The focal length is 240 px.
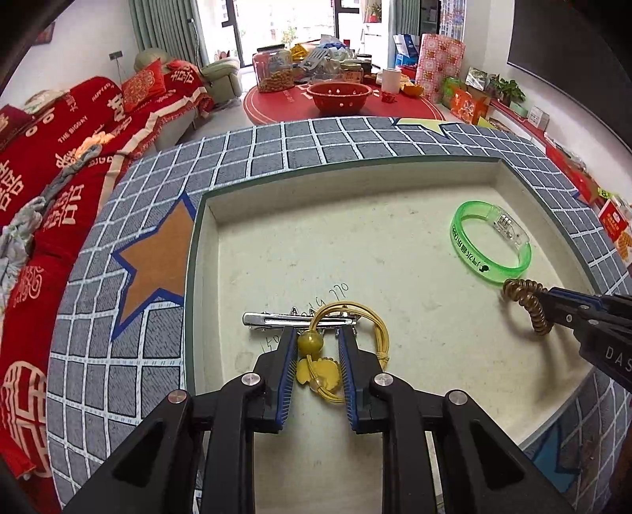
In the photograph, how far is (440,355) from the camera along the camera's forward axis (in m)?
0.12

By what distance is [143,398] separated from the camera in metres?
0.11

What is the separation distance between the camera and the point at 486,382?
0.355 ft

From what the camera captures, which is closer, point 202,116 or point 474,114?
point 474,114

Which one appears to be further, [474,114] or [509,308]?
[474,114]

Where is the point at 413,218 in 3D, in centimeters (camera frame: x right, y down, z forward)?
(7.5, -4.1, 17.9)

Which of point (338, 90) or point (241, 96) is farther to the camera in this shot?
point (241, 96)

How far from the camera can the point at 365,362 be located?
3.46 inches

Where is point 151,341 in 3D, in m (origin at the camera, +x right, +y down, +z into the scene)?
(-0.118, 0.049, 0.137)

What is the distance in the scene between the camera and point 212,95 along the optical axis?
1.62m

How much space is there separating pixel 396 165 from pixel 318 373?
0.533 feet

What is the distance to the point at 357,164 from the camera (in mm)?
174

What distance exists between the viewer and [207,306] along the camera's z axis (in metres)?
0.13

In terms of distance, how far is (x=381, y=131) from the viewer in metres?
0.28

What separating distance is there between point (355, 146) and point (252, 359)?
0.24m

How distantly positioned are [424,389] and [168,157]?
1.314ft

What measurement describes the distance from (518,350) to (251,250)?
0.658ft

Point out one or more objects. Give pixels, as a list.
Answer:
- yellow hair tie (311, 342)
